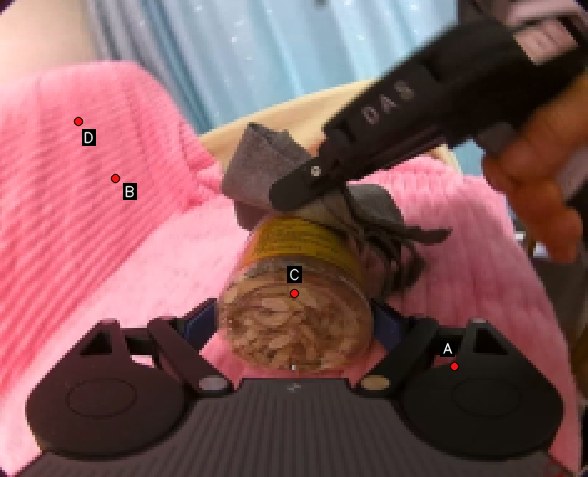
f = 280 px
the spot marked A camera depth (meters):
0.067
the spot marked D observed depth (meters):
0.297
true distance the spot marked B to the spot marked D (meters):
0.118
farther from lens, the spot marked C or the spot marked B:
spot marked B
